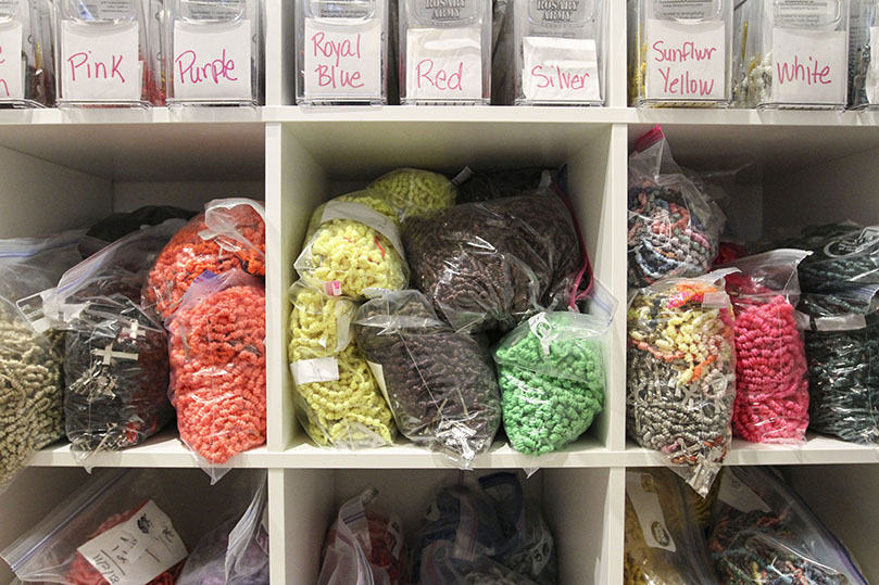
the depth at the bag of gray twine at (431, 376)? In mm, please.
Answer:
About 610 mm from the camera.
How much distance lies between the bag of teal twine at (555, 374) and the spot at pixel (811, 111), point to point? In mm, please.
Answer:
About 369 mm apart.
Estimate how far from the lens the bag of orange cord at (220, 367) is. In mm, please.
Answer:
I'd say 602 mm.
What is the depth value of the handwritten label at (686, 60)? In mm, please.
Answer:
587 mm from the camera.
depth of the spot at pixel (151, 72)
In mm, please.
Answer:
Around 613 mm.
